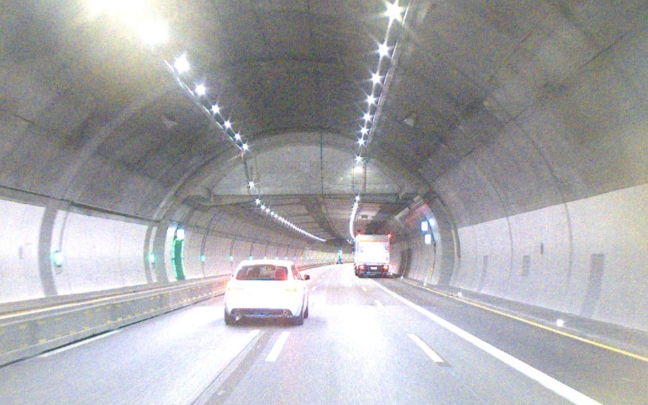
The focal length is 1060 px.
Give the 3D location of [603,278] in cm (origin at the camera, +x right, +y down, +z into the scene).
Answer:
(701, 182, 2629)

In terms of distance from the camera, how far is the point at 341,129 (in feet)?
184

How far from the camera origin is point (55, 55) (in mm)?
27100

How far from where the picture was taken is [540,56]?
78.1 ft

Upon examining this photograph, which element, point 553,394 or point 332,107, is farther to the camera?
point 332,107

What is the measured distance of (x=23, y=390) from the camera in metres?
12.0

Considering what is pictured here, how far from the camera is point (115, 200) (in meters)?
46.2

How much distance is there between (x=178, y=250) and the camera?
2627 inches

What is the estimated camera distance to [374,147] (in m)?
59.2

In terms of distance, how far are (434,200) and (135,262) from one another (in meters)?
17.2

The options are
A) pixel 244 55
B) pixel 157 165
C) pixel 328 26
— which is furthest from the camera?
pixel 157 165

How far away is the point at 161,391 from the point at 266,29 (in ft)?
71.8

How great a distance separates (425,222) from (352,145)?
26.9 ft

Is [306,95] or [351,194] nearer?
[306,95]

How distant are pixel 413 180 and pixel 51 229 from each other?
26.5 meters

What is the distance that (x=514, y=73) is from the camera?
2664 centimetres

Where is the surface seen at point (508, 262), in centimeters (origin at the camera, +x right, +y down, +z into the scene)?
(716, 223, 4088)

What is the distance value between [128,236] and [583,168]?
2940 centimetres

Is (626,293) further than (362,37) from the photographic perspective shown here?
No

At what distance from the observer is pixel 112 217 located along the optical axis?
4712 centimetres

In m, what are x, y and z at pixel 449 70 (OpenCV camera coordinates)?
(3.67, -3.67, 30.98)

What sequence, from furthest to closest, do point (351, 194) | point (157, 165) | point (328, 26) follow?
1. point (351, 194)
2. point (157, 165)
3. point (328, 26)

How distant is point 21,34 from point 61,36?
71.9 inches
